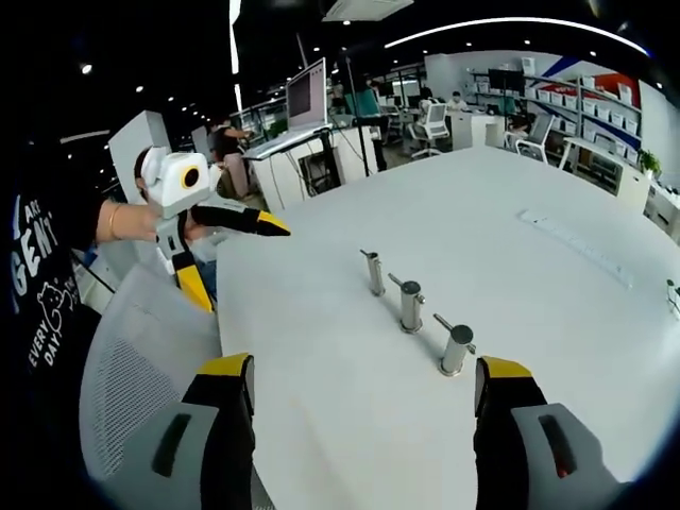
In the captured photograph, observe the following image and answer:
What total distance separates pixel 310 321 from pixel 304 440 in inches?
5.95

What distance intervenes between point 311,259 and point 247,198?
358.8cm

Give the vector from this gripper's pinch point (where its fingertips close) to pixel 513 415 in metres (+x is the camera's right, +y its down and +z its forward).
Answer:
(0.052, -0.008, -0.077)

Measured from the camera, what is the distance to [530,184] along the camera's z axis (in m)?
0.484

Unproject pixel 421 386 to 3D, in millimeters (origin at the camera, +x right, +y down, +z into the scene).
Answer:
(66, 122, 188)

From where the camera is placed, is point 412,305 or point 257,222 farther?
point 257,222

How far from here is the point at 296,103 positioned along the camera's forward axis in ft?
2.323

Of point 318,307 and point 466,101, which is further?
point 466,101

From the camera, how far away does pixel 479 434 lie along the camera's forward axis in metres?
0.061

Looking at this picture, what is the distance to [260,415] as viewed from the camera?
183mm

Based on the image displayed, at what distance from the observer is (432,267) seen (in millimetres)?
312

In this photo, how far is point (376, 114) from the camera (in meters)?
1.571

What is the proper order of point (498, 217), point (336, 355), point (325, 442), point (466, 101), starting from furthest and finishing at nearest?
1. point (466, 101)
2. point (498, 217)
3. point (336, 355)
4. point (325, 442)

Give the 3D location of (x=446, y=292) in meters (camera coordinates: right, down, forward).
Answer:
(0.120, 0.041, 0.272)

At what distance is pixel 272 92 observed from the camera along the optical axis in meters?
3.769

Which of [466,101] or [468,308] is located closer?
[468,308]

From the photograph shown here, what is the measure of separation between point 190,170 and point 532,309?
43.6 centimetres

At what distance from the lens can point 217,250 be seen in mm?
495

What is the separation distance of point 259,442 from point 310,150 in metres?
2.019

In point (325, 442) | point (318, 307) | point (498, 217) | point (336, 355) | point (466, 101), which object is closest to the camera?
point (325, 442)

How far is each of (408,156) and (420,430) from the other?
11.438 ft

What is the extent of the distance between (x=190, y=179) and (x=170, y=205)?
3.7 cm

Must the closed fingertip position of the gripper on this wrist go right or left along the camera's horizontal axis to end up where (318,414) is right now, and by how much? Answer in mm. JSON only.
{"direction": "left", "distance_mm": 39}

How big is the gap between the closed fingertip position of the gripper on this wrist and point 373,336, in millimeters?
124

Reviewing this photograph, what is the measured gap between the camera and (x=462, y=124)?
8.746 ft

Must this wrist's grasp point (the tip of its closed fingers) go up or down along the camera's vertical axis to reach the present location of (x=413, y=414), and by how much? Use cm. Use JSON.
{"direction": "down", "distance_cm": 8.0}

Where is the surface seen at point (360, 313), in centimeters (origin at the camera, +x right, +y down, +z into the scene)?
(0.9, 6.6, 27.4)
